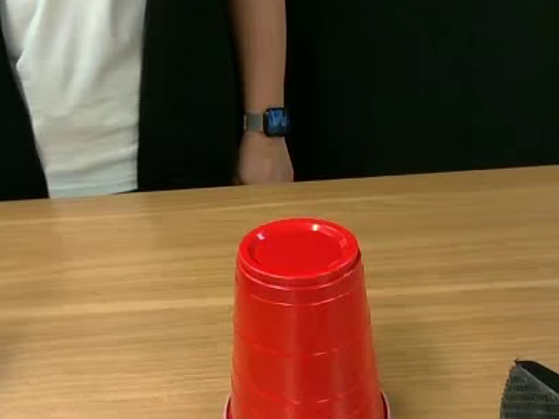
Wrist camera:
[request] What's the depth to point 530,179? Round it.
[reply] 24 inches
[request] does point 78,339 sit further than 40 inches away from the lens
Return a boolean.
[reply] false
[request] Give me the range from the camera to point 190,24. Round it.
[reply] 23 inches
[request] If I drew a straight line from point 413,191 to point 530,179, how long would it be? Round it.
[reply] 5 inches
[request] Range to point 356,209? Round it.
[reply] 22 inches
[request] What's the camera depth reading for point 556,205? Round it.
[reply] 21 inches
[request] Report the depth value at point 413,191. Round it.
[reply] 23 inches
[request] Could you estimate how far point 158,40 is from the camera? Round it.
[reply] 24 inches
